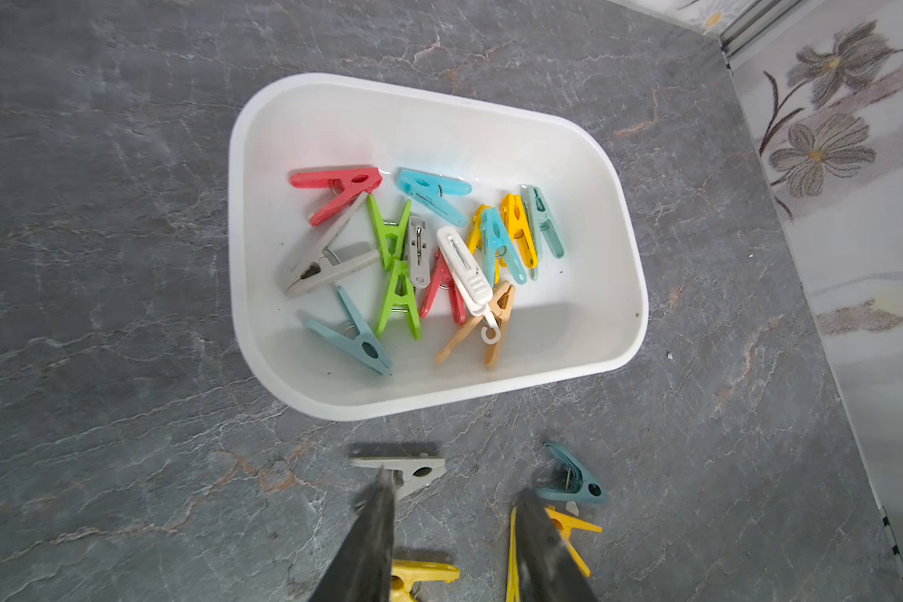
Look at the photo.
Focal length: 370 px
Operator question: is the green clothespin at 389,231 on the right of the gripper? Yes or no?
No.

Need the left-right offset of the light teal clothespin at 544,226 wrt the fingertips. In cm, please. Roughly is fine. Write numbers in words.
Right: eight centimetres.

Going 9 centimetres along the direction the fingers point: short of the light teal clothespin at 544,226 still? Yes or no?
Yes.

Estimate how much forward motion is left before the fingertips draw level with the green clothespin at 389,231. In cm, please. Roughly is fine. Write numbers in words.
Seventeen centimetres.

